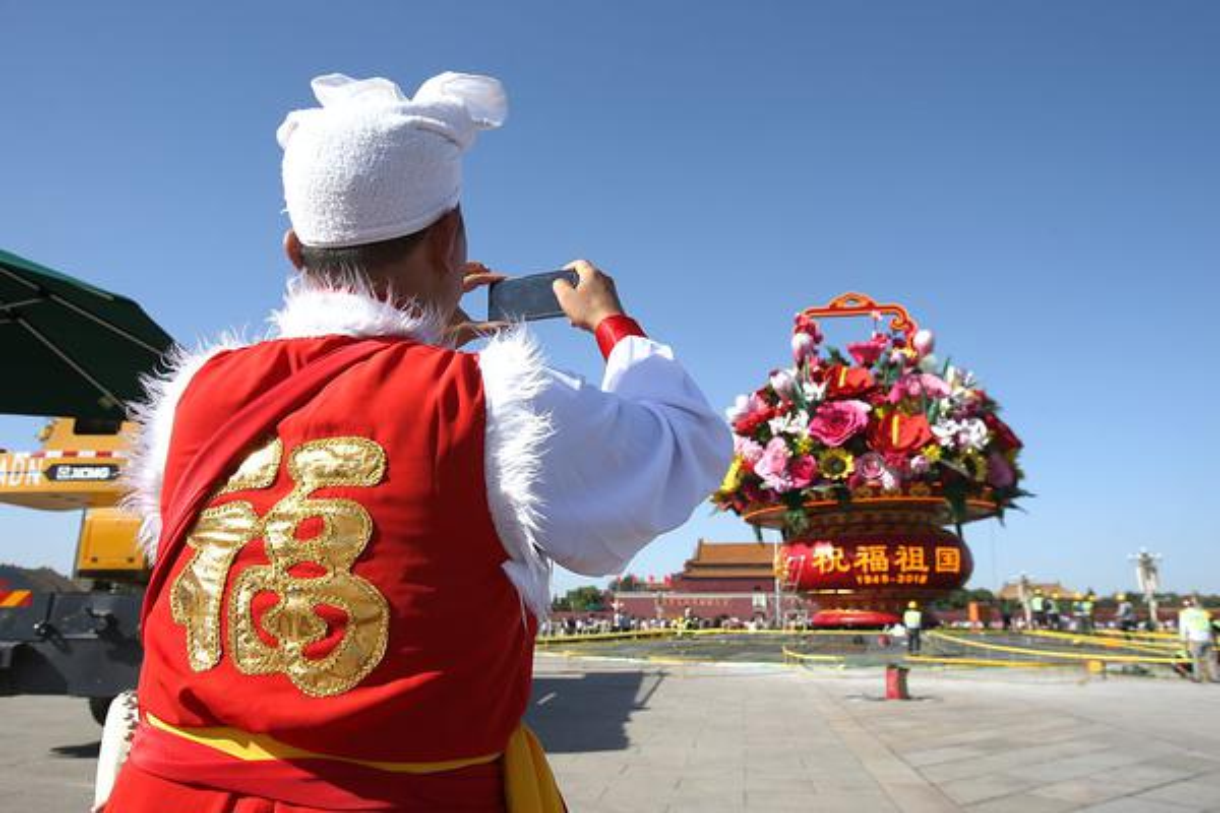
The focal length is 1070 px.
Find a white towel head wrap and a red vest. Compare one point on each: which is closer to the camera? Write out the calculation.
White towel head wrap: pixel (381, 155), depth ≈ 137.6 cm
Red vest: pixel (342, 568), depth ≈ 119.8 cm
Comparison: 119.8 < 137.6
Closer to the camera: red vest
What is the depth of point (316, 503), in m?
1.225
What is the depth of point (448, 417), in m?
1.236
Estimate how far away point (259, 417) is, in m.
1.281
